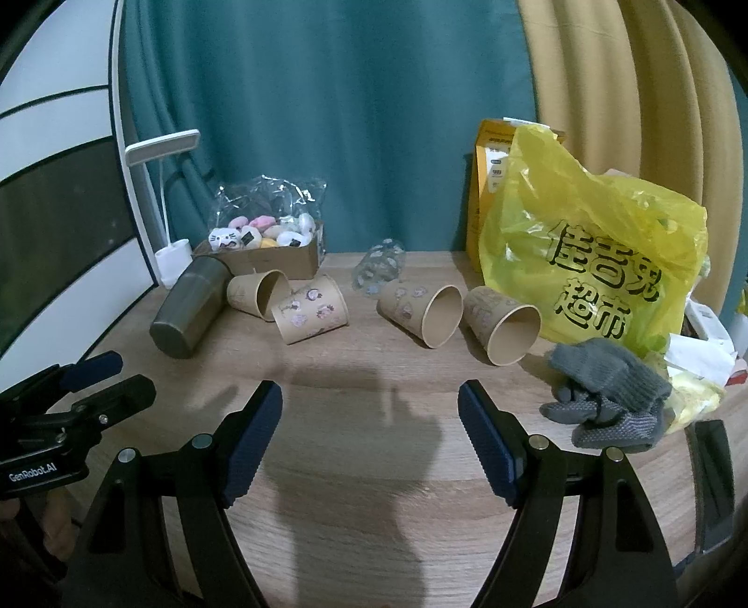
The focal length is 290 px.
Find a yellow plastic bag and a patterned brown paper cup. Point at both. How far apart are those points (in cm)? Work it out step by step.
Yellow plastic bag: at (608, 254), depth: about 25.0 cm
Patterned brown paper cup: at (315, 309), depth: about 32.7 cm
Offset across the image: about 35.1 cm
Depth offset = 32.7 - 25.0 = 7.7 cm
Total distance = sqrt(offset across the image^2 + depth offset^2) = sqrt(35.1^2 + 7.7^2) = 35.9 cm
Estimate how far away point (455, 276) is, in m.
0.46
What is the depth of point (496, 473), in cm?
7.0
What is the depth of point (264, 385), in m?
0.11
